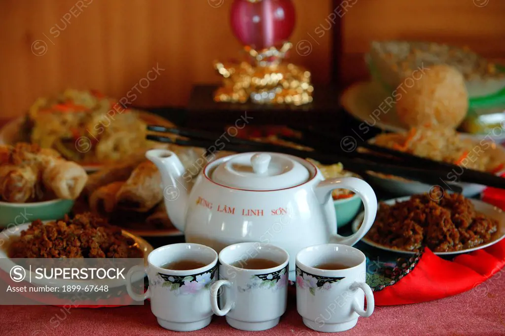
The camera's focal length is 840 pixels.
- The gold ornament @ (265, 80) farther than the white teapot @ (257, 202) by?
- 394mm
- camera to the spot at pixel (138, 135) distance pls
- 1042mm
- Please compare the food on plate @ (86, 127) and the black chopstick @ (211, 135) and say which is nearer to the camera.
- The black chopstick
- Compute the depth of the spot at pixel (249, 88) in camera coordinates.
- 1138mm
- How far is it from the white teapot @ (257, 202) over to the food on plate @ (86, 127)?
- 376mm
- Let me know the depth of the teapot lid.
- 755mm
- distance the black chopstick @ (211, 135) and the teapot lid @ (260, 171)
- 158mm
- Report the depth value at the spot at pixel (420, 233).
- 802mm
